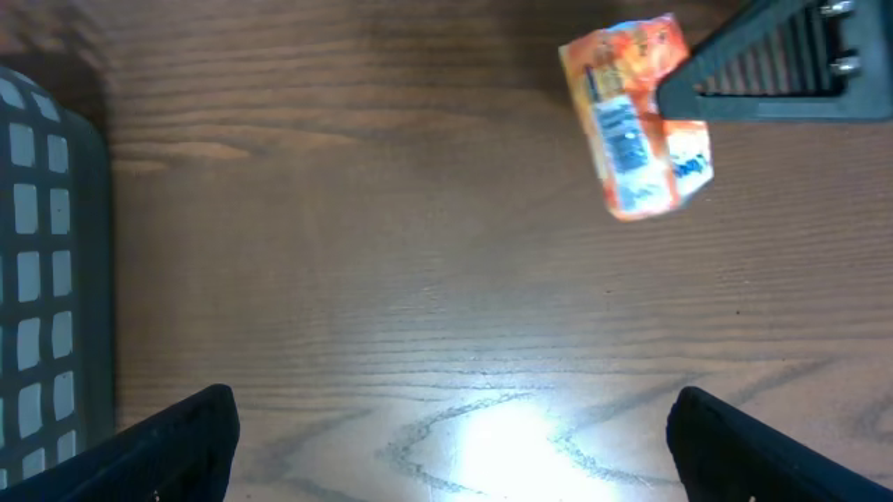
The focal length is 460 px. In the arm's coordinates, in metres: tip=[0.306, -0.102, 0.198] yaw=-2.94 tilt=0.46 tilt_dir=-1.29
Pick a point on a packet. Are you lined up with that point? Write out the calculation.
Packet: pixel (649, 148)
Going straight down, the gripper lands at: (460, 303)
Gap right in the image ≈ 0.076 m
Gap up in the image ≈ 0.076 m
Image right, in the arm's axes = (cos(yaw), sin(yaw)) = (cos(-2.94), sin(-2.94)) = (-0.980, -0.200)
Image up, in the arm's axes = (-sin(yaw), cos(yaw)) = (0.200, -0.980)
Move = gap right × image right + gap up × image up = 0.076 × (-0.980, -0.200) + 0.076 × (0.200, -0.980) = (-0.059, -0.090) m
Target = tip + move = (0.306, -0.102) + (-0.059, -0.090) = (0.247, -0.192) m
Length of the move = √((-0.059)² + (-0.090)²) = 0.108 m
Lined up (within 0.02 m)? 0.108 ≥ 0.02, so no
